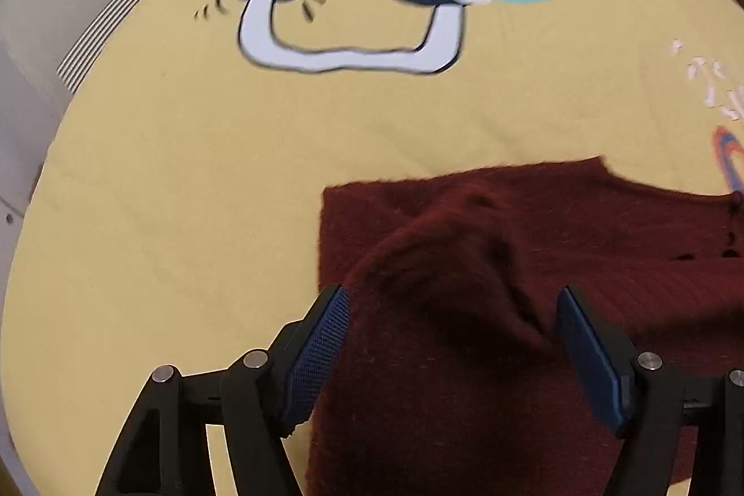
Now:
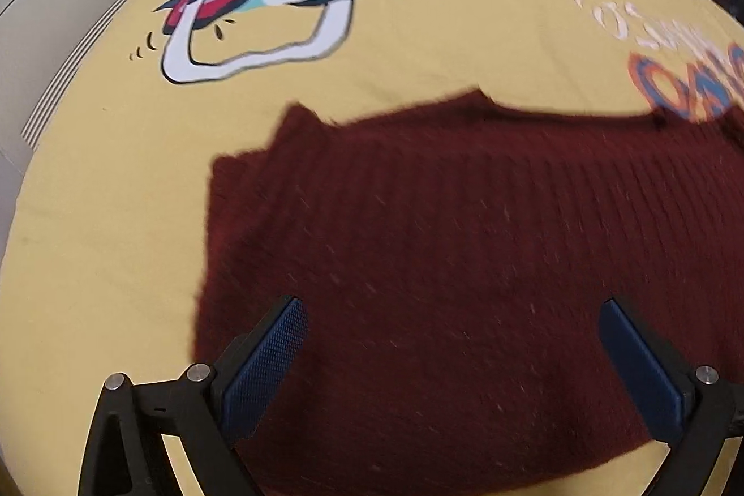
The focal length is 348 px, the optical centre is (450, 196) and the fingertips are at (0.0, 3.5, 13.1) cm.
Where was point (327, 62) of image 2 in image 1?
[442, 82]
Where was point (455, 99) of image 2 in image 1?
[577, 162]
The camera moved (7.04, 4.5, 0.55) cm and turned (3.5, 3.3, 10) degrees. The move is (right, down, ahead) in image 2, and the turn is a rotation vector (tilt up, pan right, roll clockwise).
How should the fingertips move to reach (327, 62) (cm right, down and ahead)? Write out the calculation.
Match in image 1: (442, 82)
Lens distortion: too large to triangulate
Depth ≈ 28.1 cm
Right of the camera ≈ -10.9 cm
Down from the camera ≈ -12.0 cm
From the fingertips = (right, down, depth) - fingertips = (-10.9, -12.0, 28.1) - (0.0, 3.5, 13.1) = (-10.9, -15.5, 15.0) cm
Would the fingertips close on that exact spot? no
